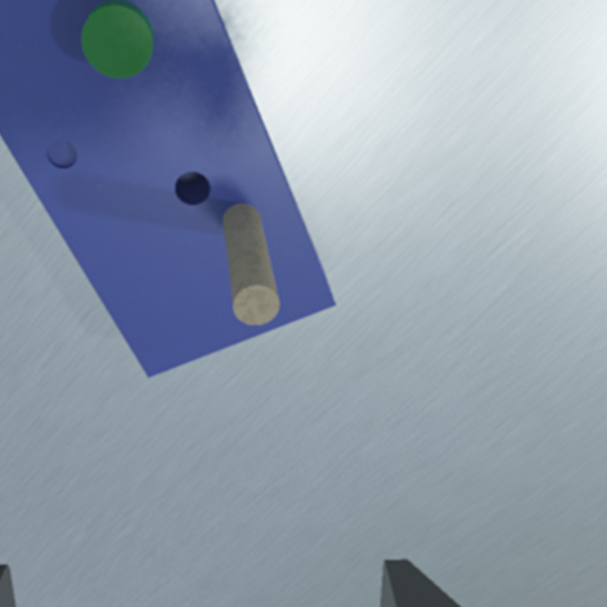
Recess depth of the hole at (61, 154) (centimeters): 0.3
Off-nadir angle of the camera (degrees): 32
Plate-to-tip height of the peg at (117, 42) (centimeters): 1.1
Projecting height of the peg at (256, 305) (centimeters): 6.2
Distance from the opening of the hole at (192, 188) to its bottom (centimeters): 2.1
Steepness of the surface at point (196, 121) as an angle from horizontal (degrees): 0
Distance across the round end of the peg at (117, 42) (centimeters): 2.2
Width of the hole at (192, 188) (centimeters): 1.3
